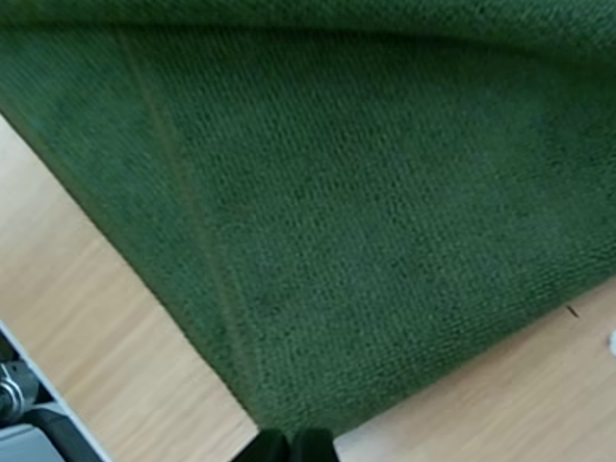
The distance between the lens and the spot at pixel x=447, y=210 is 0.18 meters.
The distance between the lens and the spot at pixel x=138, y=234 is 0.21 meters.
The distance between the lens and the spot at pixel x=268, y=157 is 0.20 meters.
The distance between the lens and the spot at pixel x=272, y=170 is 0.20 meters.
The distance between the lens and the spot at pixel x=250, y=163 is 0.20 meters.
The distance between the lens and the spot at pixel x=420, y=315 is 0.18 meters.
